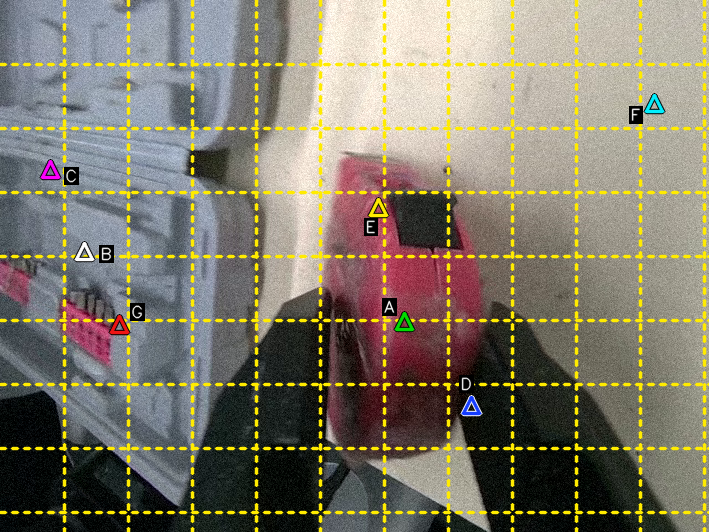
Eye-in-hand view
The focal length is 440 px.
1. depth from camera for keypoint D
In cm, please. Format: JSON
{"estimate_cm": 7}
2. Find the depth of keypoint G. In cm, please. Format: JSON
{"estimate_cm": 17}
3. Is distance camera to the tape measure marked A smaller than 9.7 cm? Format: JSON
{"estimate": true}
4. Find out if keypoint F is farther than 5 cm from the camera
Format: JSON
{"estimate": true}
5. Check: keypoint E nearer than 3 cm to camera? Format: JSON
{"estimate": false}
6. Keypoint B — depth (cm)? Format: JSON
{"estimate_cm": 20}
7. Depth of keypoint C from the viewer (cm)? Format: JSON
{"estimate_cm": 20}
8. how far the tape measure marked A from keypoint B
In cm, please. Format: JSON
{"estimate_cm": 19}
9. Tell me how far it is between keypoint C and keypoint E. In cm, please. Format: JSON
{"estimate_cm": 19}
